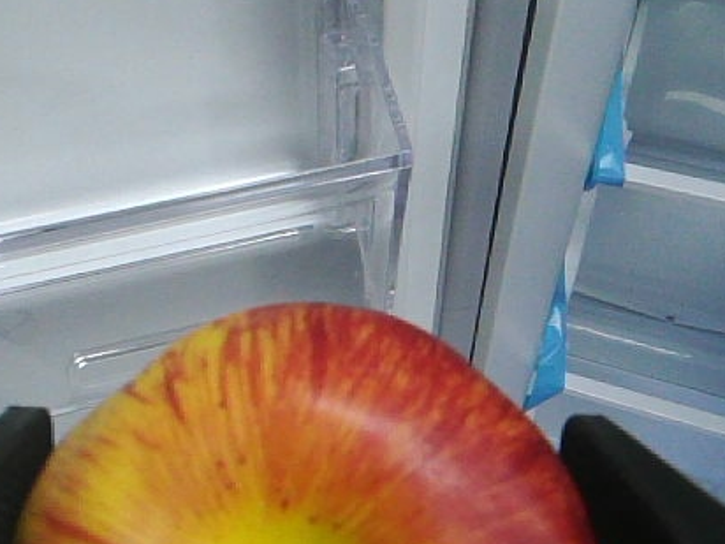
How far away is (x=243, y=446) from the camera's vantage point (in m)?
0.091

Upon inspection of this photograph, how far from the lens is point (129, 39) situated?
272 mm

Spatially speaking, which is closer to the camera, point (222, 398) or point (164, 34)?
point (222, 398)

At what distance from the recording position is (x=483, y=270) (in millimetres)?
418

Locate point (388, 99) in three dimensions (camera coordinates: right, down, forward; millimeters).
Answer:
(7, -48, 239)

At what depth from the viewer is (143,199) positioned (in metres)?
0.320

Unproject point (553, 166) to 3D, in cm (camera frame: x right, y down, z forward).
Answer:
(7.3, -4.1, 33.9)

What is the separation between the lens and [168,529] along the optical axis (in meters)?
0.088

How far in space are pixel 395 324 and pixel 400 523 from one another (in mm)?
26

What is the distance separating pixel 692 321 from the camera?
1162 mm

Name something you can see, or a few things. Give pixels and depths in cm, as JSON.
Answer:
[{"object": "apple", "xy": [303, 516], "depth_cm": 9.0}]

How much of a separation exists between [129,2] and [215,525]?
0.699 ft

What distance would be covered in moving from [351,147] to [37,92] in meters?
0.104

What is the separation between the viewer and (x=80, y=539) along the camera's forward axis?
88 mm

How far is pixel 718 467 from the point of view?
1194 millimetres

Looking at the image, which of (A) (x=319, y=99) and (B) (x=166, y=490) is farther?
(A) (x=319, y=99)

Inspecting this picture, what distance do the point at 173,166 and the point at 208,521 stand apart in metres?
0.240

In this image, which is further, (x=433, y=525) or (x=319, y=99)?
(x=319, y=99)
